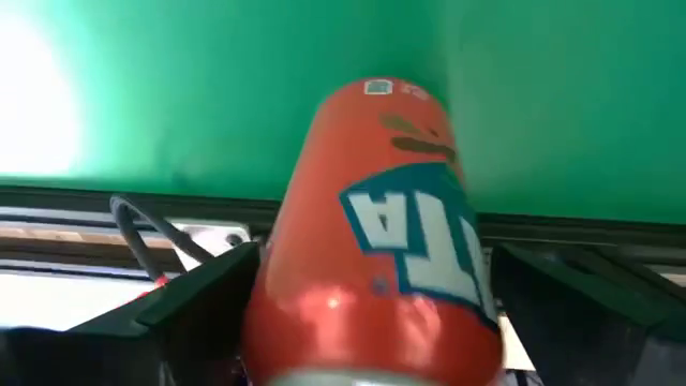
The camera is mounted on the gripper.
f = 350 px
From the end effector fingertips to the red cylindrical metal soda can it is 5 cm.
